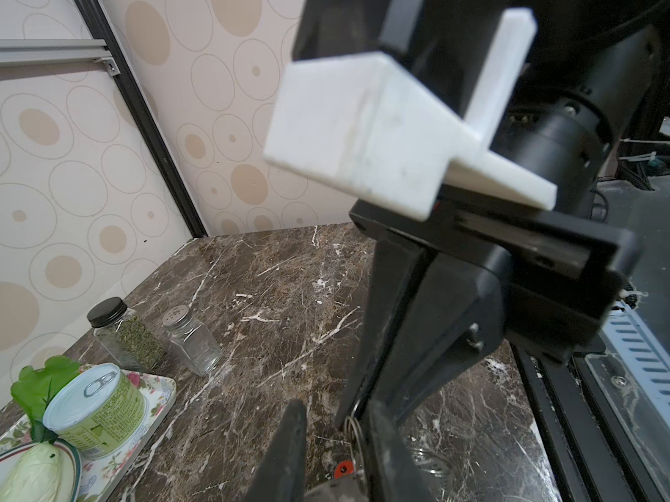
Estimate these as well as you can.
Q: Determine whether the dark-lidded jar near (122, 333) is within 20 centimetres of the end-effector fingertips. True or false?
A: false
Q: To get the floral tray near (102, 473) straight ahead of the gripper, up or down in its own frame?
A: down
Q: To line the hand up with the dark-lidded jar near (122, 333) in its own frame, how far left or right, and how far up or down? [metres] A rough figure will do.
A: 0.28 metres left, 0.17 metres down
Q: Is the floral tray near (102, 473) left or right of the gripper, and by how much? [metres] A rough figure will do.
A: 0.25 metres left
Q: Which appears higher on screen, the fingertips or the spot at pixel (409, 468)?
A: the fingertips
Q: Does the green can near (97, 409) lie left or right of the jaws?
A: left
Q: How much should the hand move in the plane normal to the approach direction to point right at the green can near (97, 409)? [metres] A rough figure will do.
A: 0.25 metres left, 0.18 metres down
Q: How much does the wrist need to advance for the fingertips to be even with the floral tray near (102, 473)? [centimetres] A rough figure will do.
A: ~12 centimetres
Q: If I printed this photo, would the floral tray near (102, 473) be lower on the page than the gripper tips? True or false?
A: true
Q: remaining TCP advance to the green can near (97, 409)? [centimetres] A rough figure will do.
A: ~14 centimetres
